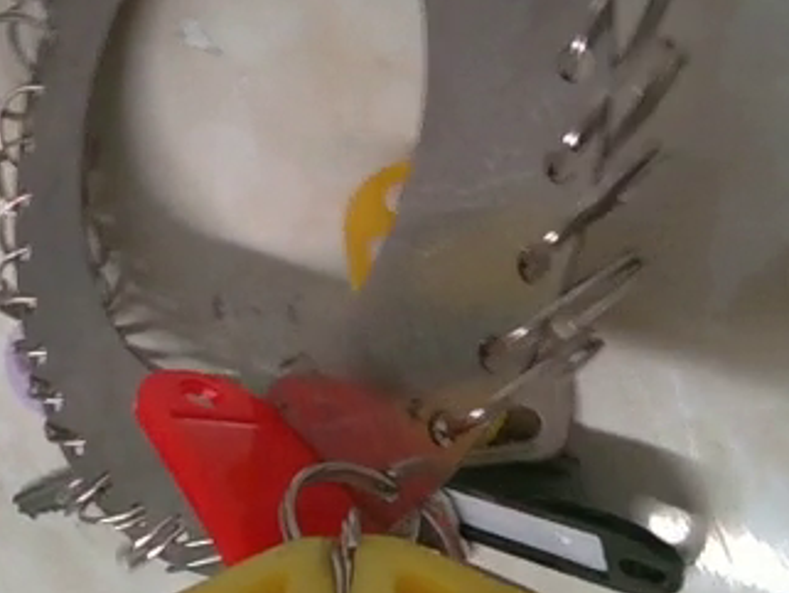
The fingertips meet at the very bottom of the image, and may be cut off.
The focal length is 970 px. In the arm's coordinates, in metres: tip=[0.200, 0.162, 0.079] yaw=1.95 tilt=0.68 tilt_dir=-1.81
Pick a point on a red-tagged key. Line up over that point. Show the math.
Red-tagged key: pixel (229, 451)
Spot straight below the gripper: (584, 419)
Error right in the picture ≈ -0.027 m
Error up in the picture ≈ 0.004 m
Picture right, in the arm's axes = (cos(yaw), sin(yaw)) = (cos(1.95), sin(1.95)) = (-0.370, 0.929)
Picture up, in the arm's axes = (-sin(yaw), cos(yaw)) = (-0.929, -0.370)
Move = error right * picture right + error up * picture up = -0.027 * (-0.370, 0.929) + 0.004 * (-0.929, -0.370) = (0.006, -0.027) m
Target = tip + move = (0.200, 0.162) + (0.006, -0.027) = (0.206, 0.135) m
Distance to move = sqrt(0.006^2 + (-0.027)^2) = 0.028 m
Lined up already (within 0.02 m)? 0.028 >= 0.02, so no
